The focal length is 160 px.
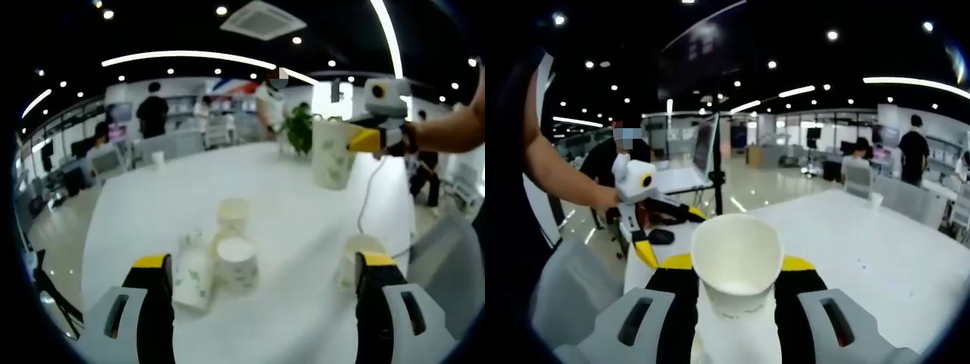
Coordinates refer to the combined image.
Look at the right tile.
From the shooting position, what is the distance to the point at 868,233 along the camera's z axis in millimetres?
440

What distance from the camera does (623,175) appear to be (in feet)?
0.727

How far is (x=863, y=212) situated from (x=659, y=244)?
2.966ft

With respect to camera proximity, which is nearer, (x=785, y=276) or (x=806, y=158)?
(x=785, y=276)

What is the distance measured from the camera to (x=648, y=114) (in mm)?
5689

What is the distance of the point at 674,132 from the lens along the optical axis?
603.3 cm

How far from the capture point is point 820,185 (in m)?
3.913

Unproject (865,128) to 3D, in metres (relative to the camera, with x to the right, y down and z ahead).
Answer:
(4.547, -1.980, 3.915)

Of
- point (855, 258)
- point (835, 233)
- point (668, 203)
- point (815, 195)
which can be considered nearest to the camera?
point (668, 203)

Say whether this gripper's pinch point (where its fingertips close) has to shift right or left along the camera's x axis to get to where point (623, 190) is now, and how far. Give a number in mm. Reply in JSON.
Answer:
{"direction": "left", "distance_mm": 197}

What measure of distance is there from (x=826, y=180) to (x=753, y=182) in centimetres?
224.4

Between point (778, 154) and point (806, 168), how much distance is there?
115.0 cm

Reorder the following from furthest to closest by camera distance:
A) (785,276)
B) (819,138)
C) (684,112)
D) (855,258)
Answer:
(684,112) → (819,138) → (855,258) → (785,276)

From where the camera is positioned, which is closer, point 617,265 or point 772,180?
point 617,265

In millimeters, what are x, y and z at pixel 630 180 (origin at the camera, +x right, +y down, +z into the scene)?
(-171, -7, 226)

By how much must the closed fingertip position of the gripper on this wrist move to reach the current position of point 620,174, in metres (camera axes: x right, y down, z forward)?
(-0.200, -0.072, 0.090)

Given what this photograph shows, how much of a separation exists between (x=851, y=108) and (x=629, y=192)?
6.441 m

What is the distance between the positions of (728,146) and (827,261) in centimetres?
629.1

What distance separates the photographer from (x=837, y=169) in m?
3.837

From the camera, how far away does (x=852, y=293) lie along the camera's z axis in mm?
233

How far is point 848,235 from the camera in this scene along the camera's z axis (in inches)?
17.94

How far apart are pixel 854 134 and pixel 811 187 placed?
10.284ft

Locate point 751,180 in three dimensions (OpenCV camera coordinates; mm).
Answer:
(466, -134, 4390)

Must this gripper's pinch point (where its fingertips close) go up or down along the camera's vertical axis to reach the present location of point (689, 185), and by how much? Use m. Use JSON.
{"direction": "up", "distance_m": 0.054}

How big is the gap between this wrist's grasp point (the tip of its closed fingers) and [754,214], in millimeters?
545

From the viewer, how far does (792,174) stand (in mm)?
4938

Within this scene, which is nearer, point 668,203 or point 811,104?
point 668,203
